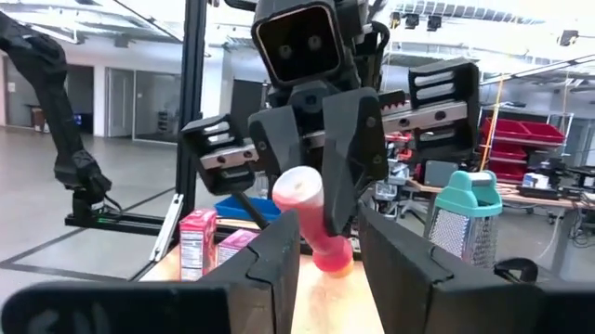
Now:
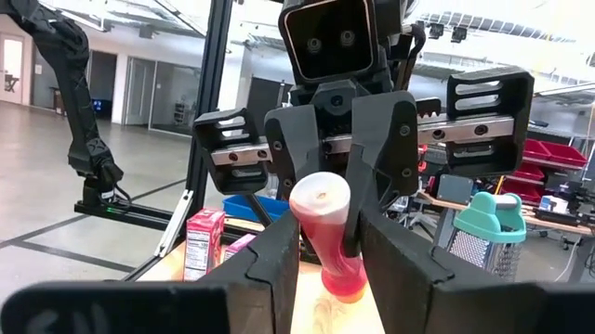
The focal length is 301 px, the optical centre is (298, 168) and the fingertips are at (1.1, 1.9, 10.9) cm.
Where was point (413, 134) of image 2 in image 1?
[378, 125]
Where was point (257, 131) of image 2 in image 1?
[241, 134]
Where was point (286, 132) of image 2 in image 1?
[269, 132]
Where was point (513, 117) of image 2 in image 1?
[466, 102]
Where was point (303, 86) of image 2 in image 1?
[280, 89]
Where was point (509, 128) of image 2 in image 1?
[463, 112]
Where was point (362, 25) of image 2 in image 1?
[326, 31]
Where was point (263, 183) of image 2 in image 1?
[251, 181]
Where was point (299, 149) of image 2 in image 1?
[282, 147]
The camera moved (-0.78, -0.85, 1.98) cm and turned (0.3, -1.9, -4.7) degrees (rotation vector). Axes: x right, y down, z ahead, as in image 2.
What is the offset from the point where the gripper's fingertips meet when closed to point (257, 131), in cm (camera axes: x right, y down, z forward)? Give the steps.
Same point in image 1: (241, 134)
Lens distortion: small
With the camera's turn undone = (241, 134) rotated by (-0.3, 1.9, 4.7) degrees = (254, 132)
Parallax in x = 254 - 257 = -3 px, too small to triangulate
Depth by eye: about 19.5 cm
Right of the camera = (x - centre x) * depth / focal length = (257 - 298) * 19.5 / 301 = -2.7 cm
Down from the camera = (y - centre y) * depth / focal length = (131 - 168) * 19.5 / 301 = -2.4 cm
From the fingertips = (right, down, depth) - fingertips = (-2.7, -2.4, 19.5) - (1.1, 1.9, 10.9) = (-3.8, -4.3, 8.6) cm
Between the fingers? no
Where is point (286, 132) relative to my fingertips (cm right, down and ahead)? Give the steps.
Same point in image 1: (269, 132)
Lens distortion: small
With the camera's turn undone = (269, 132) rotated by (-0.3, 1.9, 4.7) degrees = (282, 132)
Parallax in x = 282 - 286 = -4 px, too small to triangulate
Depth by eye: about 15.7 cm
Right of the camera = (x - centre x) * depth / focal length = (286 - 298) * 15.7 / 301 = -0.6 cm
Down from the camera = (y - centre y) * depth / focal length = (132 - 168) * 15.7 / 301 = -1.9 cm
From the fingertips = (right, down, depth) - fingertips = (-0.6, -1.9, 15.7) - (1.1, 1.9, 10.9) = (-1.7, -3.8, 4.8) cm
Between the fingers? no
